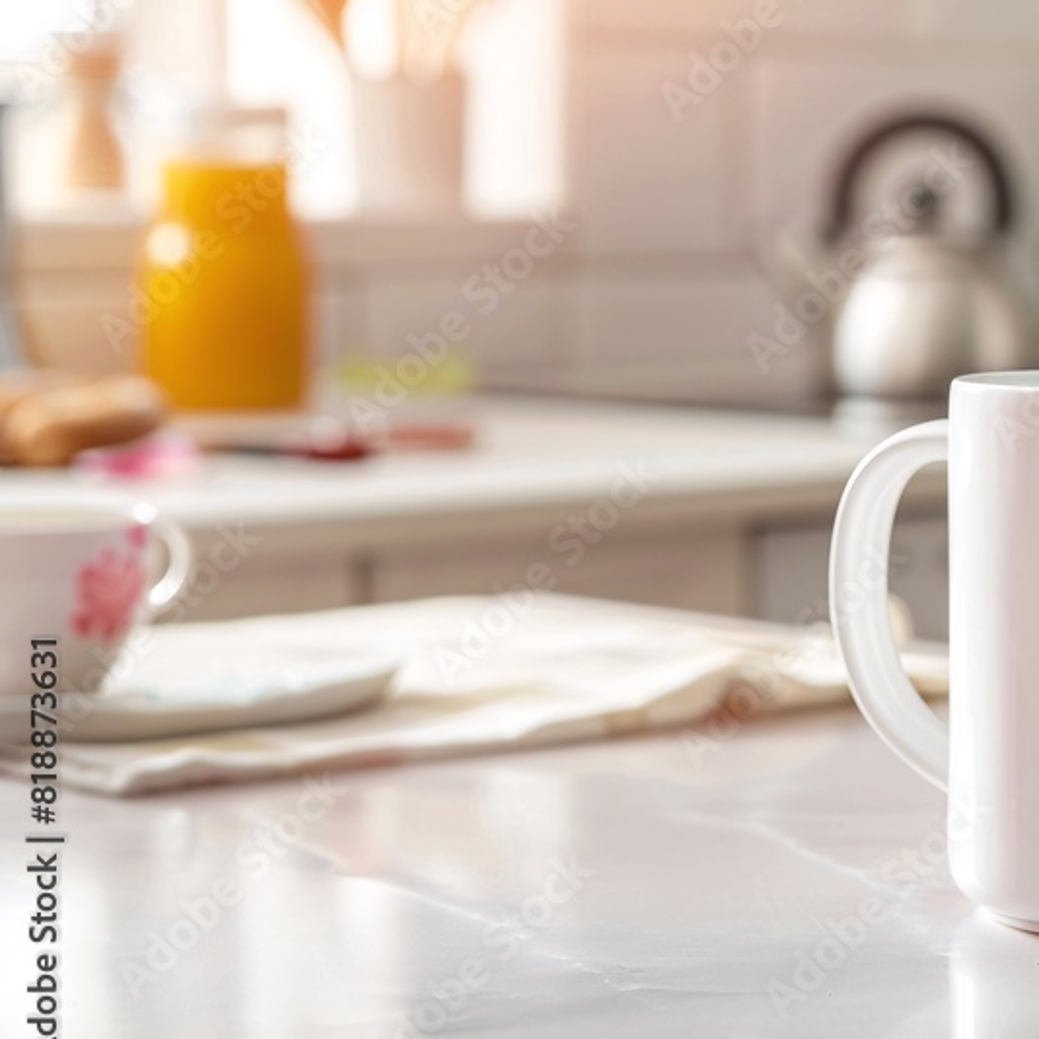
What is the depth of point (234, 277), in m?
2.291
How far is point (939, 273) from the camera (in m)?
2.430
